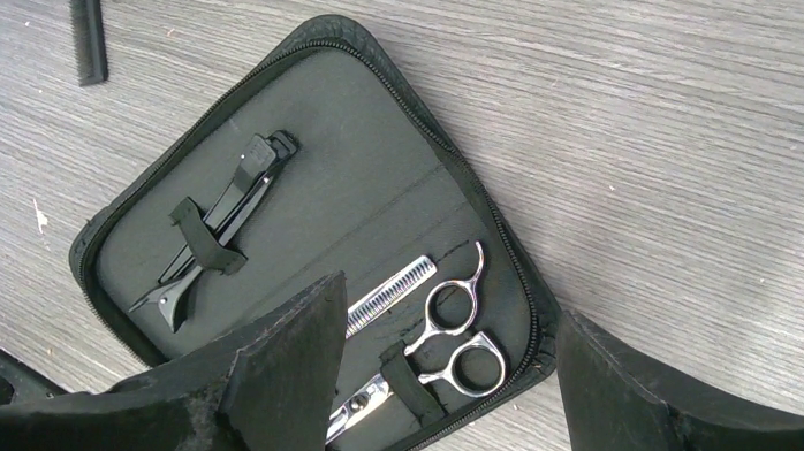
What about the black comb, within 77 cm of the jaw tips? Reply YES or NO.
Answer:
YES
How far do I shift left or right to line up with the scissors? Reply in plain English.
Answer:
Looks like 4 cm to the left.
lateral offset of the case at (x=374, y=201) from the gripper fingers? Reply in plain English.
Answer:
Close to 4 cm to the left.
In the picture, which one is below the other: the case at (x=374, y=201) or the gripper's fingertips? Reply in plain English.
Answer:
The gripper's fingertips appear below the case at (x=374, y=201) in the picture.
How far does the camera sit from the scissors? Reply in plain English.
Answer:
It's roughly 25 cm from the lens.
